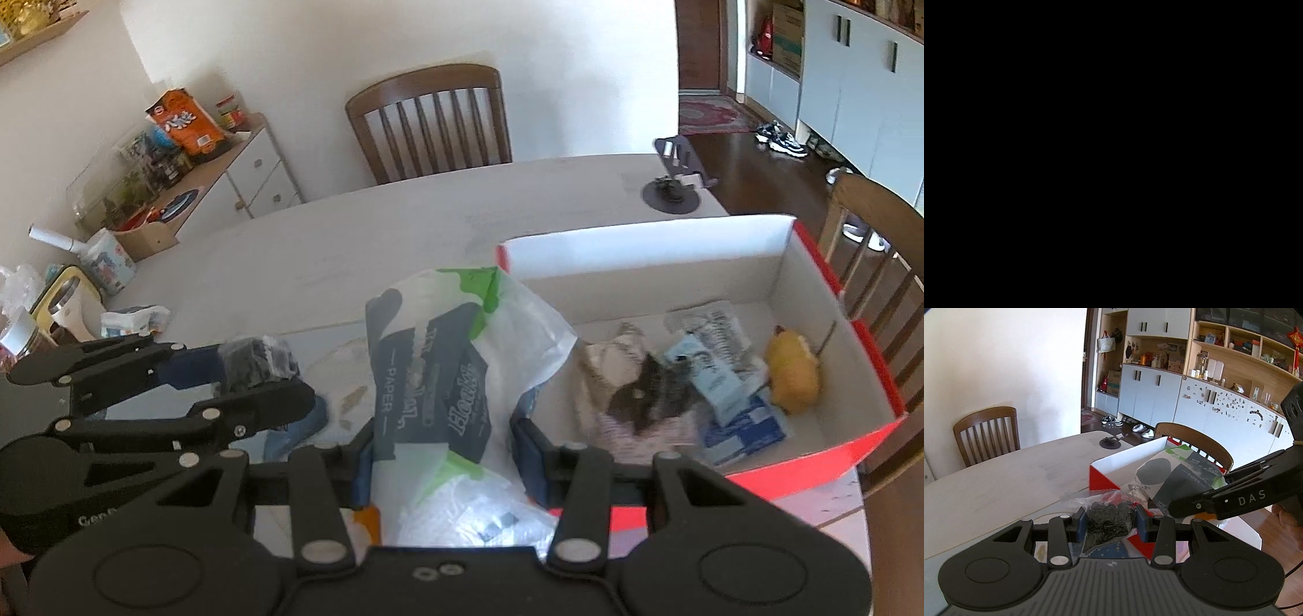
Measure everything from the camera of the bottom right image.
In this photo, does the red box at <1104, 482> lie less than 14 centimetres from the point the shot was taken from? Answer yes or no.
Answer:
No
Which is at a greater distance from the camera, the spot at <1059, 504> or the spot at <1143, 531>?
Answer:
The spot at <1059, 504>
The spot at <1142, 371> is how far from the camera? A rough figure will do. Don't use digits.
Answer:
Two hundred fifteen centimetres
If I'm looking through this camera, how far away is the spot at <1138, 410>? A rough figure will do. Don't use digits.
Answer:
Two hundred forty-six centimetres
